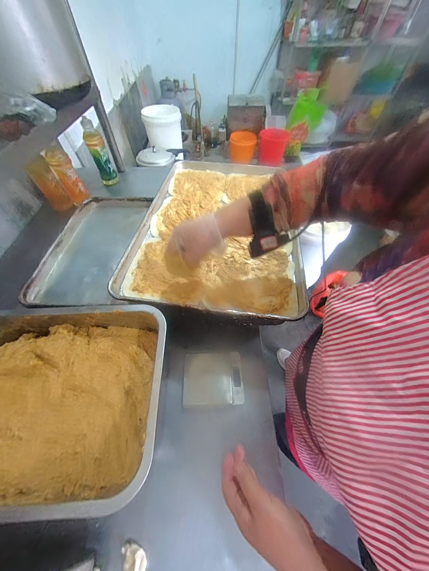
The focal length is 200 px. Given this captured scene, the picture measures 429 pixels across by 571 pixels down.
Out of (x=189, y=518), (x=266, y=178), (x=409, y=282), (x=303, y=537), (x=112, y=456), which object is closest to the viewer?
(x=409, y=282)

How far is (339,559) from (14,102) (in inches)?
37.37

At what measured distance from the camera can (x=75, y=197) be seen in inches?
30.08

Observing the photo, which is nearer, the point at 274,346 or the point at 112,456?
the point at 112,456

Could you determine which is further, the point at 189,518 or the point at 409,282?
the point at 189,518

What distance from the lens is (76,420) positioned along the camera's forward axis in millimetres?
322

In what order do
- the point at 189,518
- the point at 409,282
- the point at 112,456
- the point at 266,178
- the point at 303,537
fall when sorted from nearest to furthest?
1. the point at 409,282
2. the point at 303,537
3. the point at 112,456
4. the point at 189,518
5. the point at 266,178

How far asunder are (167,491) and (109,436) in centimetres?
16.0

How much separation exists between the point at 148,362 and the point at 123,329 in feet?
0.28

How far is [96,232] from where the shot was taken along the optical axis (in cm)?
59.5

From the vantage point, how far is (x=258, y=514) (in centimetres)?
23.4

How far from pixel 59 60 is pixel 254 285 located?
30.02 inches

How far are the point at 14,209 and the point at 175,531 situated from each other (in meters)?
1.04

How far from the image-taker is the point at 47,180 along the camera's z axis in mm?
722

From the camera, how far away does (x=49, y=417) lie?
0.32 metres

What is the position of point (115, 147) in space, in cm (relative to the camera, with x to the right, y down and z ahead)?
(-44.4, -61.7, 91.2)

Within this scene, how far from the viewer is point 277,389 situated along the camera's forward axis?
1.08 m

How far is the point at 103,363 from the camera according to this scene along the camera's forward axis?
0.37 metres

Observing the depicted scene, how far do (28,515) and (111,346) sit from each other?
8.25 inches

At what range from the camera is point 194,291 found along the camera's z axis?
42.9 cm

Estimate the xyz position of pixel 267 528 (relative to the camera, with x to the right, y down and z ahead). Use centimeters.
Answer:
(6.0, 27.5, 22.5)

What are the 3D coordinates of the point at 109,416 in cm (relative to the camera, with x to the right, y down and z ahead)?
(-17.4, 21.7, 33.4)

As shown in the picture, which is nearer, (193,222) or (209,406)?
(193,222)
